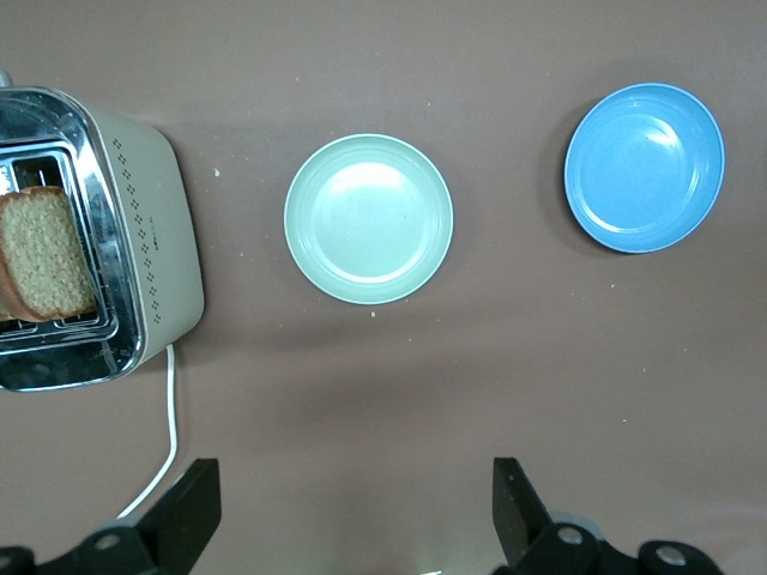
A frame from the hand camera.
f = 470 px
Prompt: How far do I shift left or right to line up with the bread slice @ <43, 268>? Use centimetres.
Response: 26.2 cm left

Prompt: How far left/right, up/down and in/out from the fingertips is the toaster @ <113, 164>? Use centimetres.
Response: 22.2 cm left, 15.0 cm up, 23.8 cm forward

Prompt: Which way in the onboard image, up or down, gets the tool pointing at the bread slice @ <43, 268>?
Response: up

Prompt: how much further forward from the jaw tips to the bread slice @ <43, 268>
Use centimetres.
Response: about 20.5 cm

